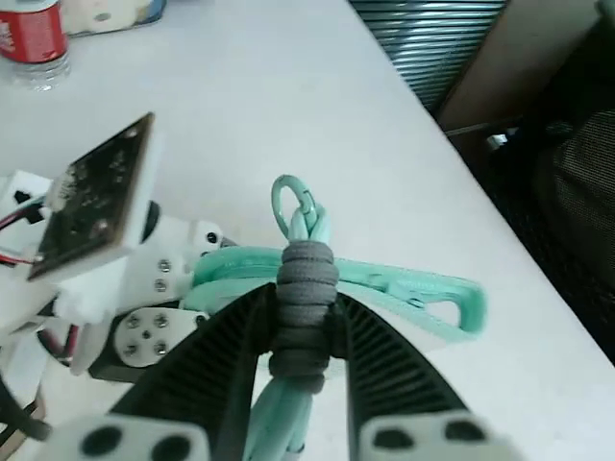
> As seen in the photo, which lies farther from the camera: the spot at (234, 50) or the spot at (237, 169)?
spot at (234, 50)
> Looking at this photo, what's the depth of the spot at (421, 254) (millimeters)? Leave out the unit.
482
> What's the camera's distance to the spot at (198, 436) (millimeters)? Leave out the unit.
77
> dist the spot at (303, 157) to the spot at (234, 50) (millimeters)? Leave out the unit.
166
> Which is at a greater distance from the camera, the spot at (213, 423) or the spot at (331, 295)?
spot at (331, 295)
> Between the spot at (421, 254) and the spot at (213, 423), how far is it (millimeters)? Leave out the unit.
422
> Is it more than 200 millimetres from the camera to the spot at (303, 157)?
Yes
